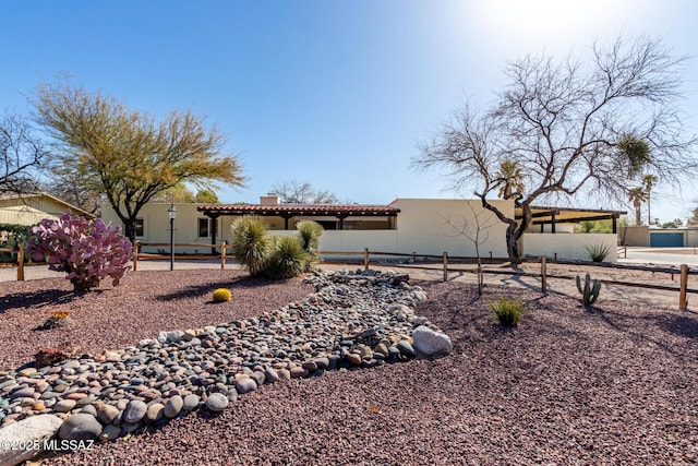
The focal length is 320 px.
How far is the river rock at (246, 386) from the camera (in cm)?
321.9
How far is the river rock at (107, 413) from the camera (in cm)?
268.8
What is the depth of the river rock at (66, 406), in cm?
282.6
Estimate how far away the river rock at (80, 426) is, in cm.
251.8
